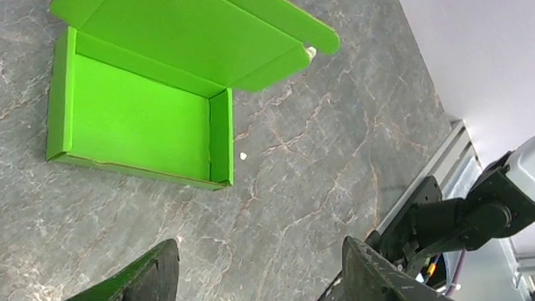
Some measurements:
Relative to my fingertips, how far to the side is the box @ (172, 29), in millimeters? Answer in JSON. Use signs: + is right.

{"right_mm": -53}

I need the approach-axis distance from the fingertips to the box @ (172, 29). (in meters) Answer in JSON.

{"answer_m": 0.167}

